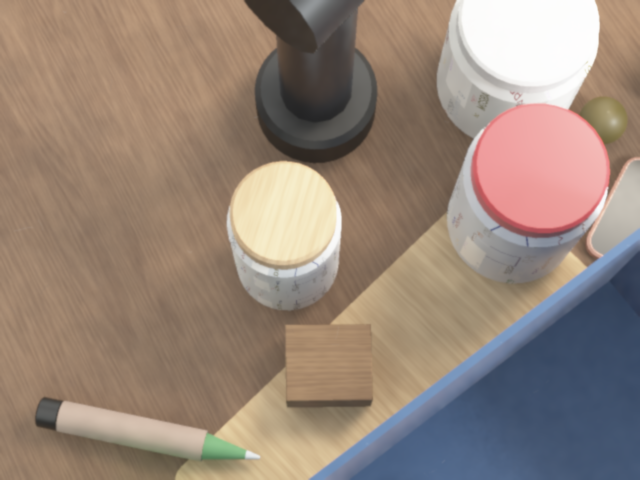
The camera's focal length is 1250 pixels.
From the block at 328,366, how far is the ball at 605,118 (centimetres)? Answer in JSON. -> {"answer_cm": 23.1}
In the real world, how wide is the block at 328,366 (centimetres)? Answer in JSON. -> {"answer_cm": 4.9}
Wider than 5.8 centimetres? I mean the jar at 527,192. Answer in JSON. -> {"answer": true}
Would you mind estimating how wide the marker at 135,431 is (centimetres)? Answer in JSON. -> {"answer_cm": 1.8}
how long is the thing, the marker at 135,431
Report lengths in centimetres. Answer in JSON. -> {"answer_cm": 13.4}
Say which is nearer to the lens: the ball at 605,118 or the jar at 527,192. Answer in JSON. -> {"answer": "jar"}
